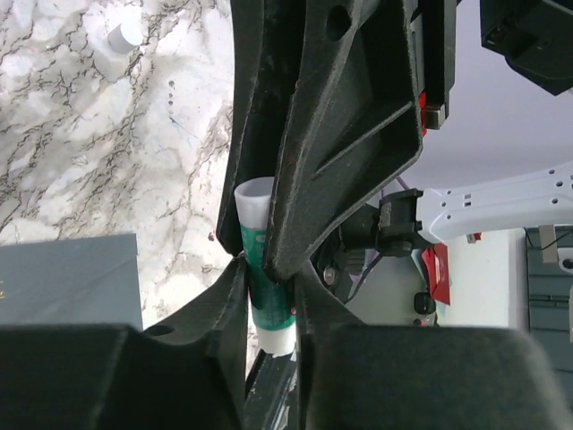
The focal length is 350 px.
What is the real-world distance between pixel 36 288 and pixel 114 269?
0.179 feet

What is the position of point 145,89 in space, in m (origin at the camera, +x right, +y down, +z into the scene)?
(-0.131, -0.119, 0.318)

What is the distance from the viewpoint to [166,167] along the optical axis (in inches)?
12.95

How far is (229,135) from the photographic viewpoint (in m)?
0.399

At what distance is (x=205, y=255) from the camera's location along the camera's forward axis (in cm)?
35.9

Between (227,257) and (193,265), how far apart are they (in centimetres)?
4.6

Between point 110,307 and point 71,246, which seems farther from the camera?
point 110,307

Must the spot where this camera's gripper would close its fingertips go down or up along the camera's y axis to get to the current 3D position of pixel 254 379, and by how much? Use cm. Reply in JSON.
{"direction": "down", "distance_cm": 16.5}

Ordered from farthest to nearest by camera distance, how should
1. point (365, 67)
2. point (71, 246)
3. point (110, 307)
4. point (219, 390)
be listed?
point (110, 307) → point (71, 246) → point (365, 67) → point (219, 390)

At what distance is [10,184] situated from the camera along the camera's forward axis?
23.1 centimetres

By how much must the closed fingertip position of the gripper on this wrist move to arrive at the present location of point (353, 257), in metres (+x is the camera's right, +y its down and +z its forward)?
(0.115, 0.046, 0.448)

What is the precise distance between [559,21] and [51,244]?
0.321 metres

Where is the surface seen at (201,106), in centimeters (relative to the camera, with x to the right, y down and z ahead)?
(-9.3, -11.9, 36.9)

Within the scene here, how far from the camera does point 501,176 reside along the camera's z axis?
0.738 meters

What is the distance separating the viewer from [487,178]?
75.4 centimetres

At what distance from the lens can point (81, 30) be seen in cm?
27.5

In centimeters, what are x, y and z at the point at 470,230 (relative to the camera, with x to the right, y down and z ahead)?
(22.6, 1.4, 43.6)

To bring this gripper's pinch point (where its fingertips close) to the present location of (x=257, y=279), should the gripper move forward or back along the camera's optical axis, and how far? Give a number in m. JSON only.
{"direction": "back", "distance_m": 0.021}

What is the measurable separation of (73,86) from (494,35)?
0.285m

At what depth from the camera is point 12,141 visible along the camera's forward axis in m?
0.234

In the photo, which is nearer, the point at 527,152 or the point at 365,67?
the point at 365,67

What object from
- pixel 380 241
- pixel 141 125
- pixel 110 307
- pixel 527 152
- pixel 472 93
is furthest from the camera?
pixel 527 152

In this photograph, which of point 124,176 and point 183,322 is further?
point 124,176

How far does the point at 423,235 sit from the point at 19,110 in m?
0.437

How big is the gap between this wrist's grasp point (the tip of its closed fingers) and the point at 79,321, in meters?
0.192

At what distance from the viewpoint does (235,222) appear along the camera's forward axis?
13.1 centimetres

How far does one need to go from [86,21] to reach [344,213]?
282 mm
